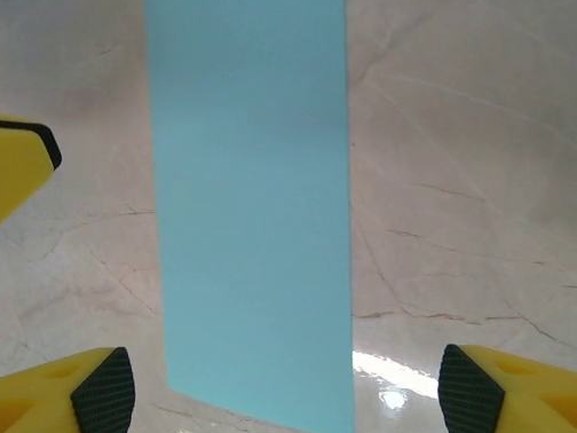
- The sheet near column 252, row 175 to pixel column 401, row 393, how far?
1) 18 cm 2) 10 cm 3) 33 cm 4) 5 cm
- 2)
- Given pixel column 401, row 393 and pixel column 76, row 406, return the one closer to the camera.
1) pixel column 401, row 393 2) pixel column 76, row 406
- 2)
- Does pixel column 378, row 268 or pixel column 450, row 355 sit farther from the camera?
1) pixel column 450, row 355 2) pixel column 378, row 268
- 2)
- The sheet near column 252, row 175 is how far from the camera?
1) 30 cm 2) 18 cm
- 2)
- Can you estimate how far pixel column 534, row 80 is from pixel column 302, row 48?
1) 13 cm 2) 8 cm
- 2)
